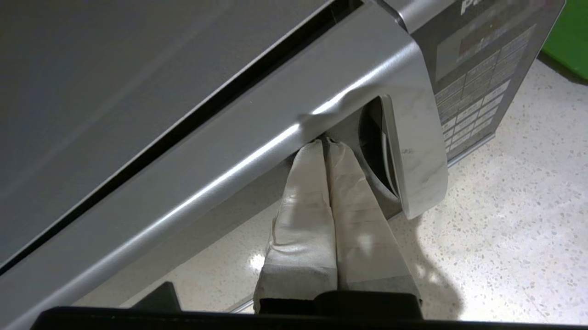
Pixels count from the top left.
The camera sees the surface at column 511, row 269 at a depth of 12.1 inches.
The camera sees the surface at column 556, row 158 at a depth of 12.8 inches.
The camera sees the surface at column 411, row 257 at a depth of 13.5 inches.
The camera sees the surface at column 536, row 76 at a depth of 14.2 inches.
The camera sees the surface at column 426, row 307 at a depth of 12.8 inches.
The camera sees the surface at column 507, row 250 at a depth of 12.3 inches.
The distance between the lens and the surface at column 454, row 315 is 12.3 inches.
